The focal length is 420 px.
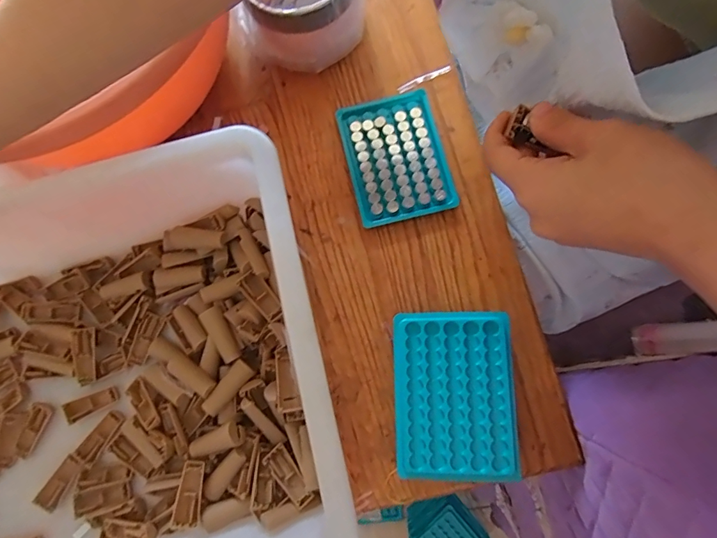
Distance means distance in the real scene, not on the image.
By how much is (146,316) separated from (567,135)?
371 millimetres

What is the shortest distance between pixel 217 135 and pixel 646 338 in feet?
1.529

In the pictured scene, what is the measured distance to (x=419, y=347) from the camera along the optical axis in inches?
13.97

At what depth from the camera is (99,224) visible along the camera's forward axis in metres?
0.362

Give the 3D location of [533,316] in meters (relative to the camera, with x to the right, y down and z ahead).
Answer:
(0.162, 0.044, 0.402)

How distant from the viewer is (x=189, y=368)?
0.365 meters

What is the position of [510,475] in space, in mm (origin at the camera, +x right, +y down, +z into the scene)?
(117, 160, 330)

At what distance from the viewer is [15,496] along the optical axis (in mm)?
366

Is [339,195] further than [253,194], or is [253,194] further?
[339,195]

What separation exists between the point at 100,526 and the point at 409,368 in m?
0.304

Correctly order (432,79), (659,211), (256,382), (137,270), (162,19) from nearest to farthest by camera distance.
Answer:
(659,211) → (162,19) → (256,382) → (137,270) → (432,79)

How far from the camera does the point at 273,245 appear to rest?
298 millimetres

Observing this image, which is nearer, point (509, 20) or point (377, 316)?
point (509, 20)

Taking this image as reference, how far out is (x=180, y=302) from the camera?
15.90 inches

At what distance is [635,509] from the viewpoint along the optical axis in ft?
0.928

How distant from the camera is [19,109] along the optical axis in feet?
0.770

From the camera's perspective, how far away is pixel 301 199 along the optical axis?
1.414 feet

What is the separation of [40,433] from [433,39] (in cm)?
55.6

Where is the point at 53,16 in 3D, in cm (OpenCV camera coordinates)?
(-15.6, -12.9, 21.3)

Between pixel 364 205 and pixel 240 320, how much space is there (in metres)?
0.160

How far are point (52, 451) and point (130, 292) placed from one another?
0.522 ft

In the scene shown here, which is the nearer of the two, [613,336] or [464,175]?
[464,175]

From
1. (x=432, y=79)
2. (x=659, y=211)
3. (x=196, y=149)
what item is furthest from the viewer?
(x=432, y=79)
